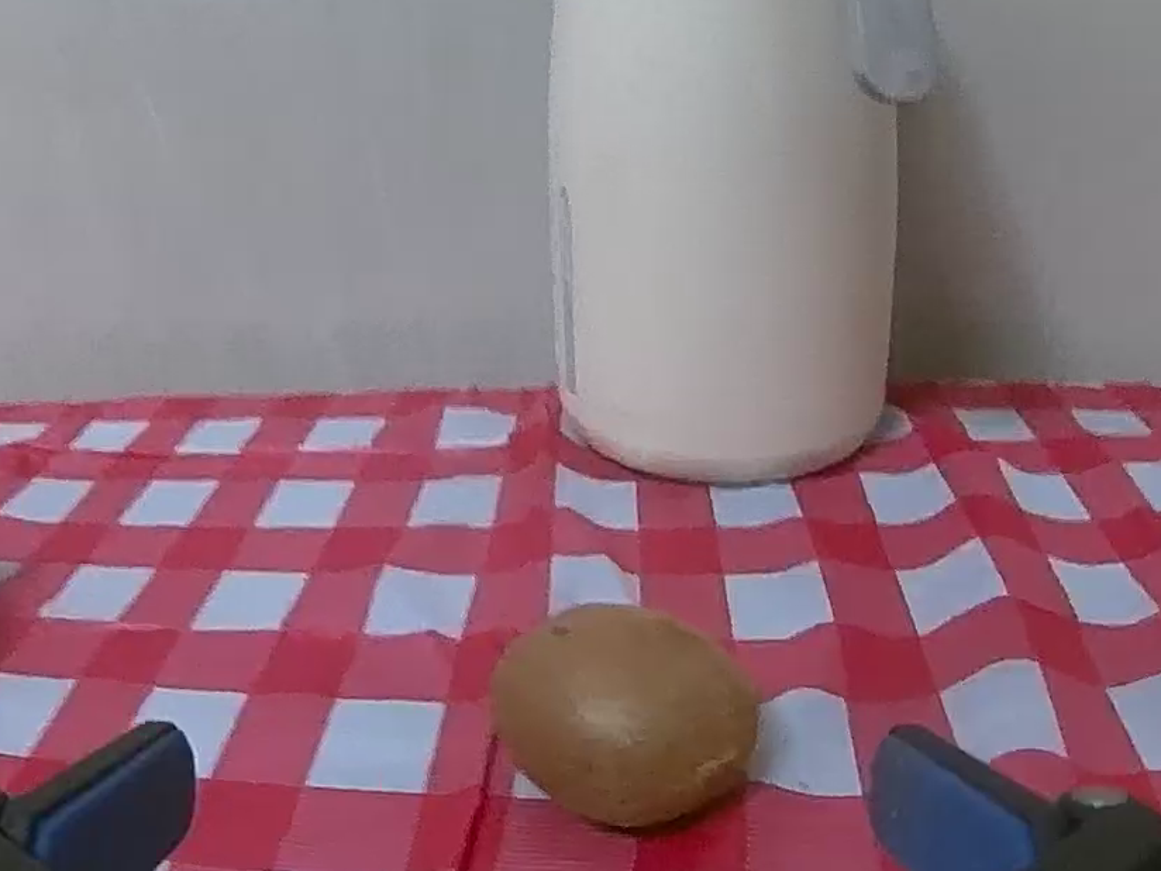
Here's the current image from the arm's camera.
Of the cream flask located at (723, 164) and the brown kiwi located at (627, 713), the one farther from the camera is the cream flask.
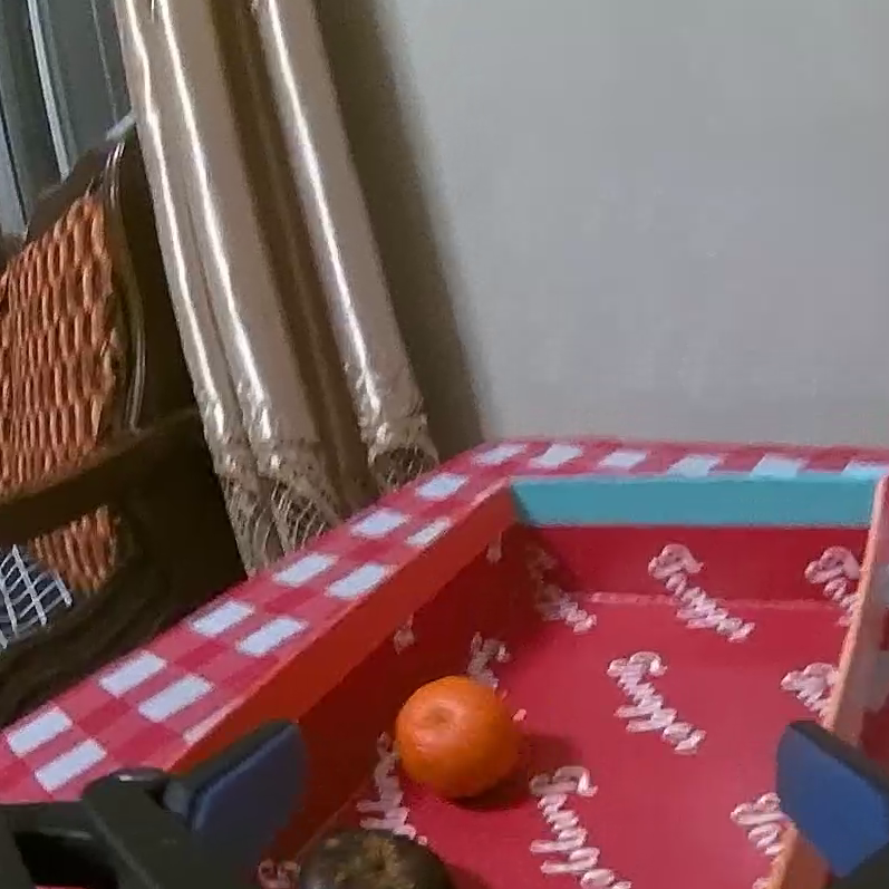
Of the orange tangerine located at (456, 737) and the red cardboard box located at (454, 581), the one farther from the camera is the red cardboard box.
